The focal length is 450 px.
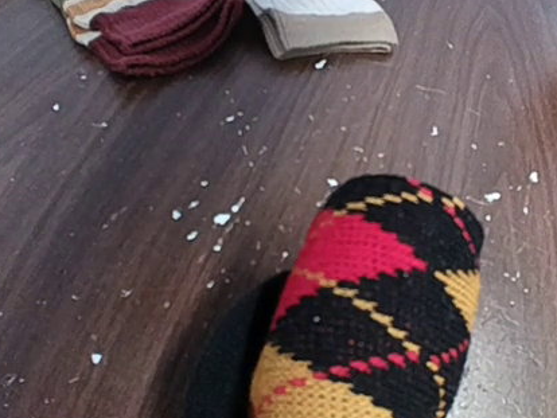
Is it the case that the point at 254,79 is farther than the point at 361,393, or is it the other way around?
the point at 254,79

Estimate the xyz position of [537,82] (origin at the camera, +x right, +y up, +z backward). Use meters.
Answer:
(0.160, 0.081, -0.243)

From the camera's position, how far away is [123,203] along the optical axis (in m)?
0.150

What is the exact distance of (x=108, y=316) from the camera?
12.6 cm

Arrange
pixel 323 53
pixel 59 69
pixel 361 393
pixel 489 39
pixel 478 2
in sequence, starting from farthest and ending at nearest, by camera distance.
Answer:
1. pixel 478 2
2. pixel 489 39
3. pixel 323 53
4. pixel 59 69
5. pixel 361 393

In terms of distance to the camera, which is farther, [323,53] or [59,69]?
[323,53]

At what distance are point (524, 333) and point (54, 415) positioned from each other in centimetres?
15.2

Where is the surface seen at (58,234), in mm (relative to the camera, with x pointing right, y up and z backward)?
(-74, -8, -139)

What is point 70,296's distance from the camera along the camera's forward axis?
128 millimetres

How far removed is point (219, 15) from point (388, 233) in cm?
15.7

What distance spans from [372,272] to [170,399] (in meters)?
0.069

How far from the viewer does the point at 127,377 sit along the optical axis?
0.116m

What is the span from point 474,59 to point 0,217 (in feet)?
0.837

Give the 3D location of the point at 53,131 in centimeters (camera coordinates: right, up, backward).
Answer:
(-9.1, 3.1, -16.5)

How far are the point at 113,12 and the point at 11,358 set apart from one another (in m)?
0.162

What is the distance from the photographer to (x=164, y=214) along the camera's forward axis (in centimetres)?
15.0

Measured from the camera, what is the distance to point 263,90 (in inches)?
7.66

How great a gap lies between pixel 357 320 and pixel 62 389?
3.43 inches

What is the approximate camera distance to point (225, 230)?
0.149 meters

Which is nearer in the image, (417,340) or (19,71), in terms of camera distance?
(417,340)

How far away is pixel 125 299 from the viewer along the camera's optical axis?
13.0 cm

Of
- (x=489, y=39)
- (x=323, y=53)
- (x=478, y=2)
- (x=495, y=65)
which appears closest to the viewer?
(x=323, y=53)

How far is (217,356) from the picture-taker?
9.3cm
